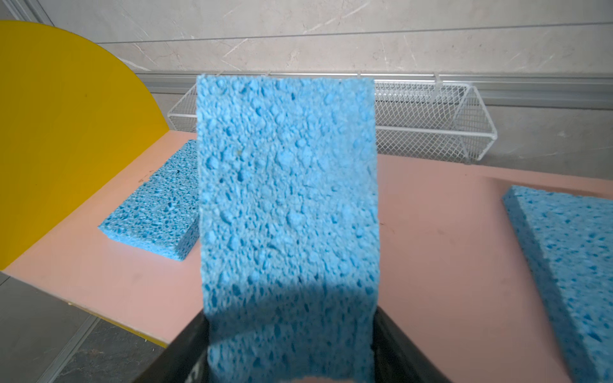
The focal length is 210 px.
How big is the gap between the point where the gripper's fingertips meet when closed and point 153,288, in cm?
11.2

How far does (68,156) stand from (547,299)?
1.229 feet

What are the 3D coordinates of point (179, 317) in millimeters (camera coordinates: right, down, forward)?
(-72, 75, 136)

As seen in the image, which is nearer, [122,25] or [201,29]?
[201,29]

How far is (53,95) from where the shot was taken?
0.604 feet

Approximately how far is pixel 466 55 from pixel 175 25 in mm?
454

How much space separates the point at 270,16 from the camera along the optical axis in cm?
32.2

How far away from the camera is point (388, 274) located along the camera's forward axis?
0.145 meters

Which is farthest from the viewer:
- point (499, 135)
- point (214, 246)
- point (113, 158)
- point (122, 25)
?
point (122, 25)

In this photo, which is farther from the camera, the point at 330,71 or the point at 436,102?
the point at 330,71

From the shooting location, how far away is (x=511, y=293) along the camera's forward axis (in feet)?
0.429

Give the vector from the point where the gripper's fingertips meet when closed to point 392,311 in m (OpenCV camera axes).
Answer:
(0.061, 0.018, 0.035)

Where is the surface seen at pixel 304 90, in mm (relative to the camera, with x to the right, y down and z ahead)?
(4, -36, 82)

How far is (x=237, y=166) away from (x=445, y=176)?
20.3cm

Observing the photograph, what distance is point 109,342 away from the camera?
50.2 cm

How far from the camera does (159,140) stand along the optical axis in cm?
28.4

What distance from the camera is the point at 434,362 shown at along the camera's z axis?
0.112m

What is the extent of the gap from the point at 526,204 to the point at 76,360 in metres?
0.813

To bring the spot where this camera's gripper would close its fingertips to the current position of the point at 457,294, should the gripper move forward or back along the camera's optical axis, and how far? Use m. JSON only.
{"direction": "forward", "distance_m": 0.038}

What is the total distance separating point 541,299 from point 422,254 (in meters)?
0.064

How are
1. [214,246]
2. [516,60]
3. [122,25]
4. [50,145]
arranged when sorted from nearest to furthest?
[214,246]
[50,145]
[516,60]
[122,25]

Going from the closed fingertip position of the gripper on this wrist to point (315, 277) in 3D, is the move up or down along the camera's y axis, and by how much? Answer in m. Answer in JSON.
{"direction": "up", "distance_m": 0.021}

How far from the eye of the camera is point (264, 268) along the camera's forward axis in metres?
0.078

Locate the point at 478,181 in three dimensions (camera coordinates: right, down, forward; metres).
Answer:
(0.167, -0.009, 0.193)

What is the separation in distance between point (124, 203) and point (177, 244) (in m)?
0.075

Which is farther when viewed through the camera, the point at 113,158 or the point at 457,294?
the point at 113,158

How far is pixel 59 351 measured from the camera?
54.1cm
